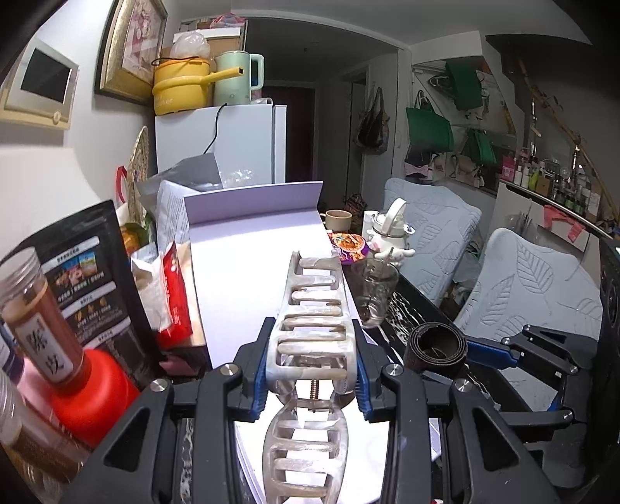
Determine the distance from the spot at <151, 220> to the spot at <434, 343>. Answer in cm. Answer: 56.0 centimeters
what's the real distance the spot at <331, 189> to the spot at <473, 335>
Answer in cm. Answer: 324.8 centimeters
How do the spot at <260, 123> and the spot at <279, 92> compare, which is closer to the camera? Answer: the spot at <260, 123>
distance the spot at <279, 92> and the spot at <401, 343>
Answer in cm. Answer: 377.6 centimeters
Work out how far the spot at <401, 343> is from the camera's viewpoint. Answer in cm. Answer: 39.1 centimeters
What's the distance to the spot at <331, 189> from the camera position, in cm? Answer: 343.7 centimeters
